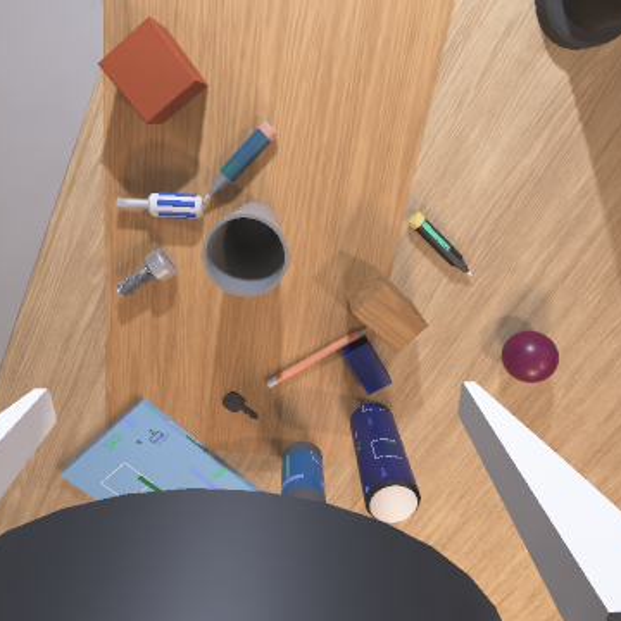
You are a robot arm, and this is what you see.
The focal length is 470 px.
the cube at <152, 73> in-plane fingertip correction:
10.0 cm left, then 9.3 cm up
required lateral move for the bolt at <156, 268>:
Left
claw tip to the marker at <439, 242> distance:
38.5 cm
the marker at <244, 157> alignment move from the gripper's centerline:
3.6 cm left, then 2.6 cm up
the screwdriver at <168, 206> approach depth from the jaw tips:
34.1 cm
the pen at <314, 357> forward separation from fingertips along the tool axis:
35.1 cm
